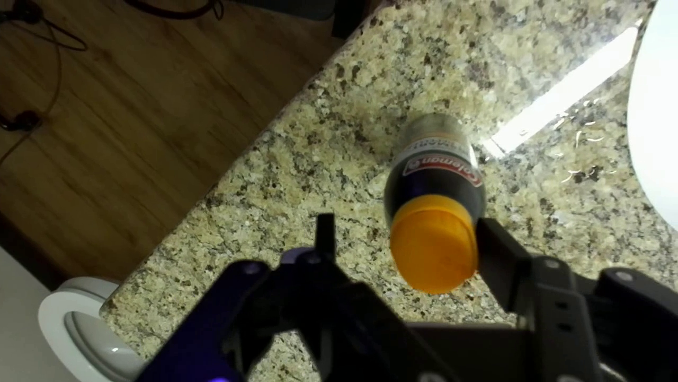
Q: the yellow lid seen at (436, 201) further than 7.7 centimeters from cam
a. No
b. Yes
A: b
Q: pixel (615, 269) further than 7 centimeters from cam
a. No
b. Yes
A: b
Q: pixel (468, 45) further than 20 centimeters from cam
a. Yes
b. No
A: a
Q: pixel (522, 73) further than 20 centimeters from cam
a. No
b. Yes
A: b
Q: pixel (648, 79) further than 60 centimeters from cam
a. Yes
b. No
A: b
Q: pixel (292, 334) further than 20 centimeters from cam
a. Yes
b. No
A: a
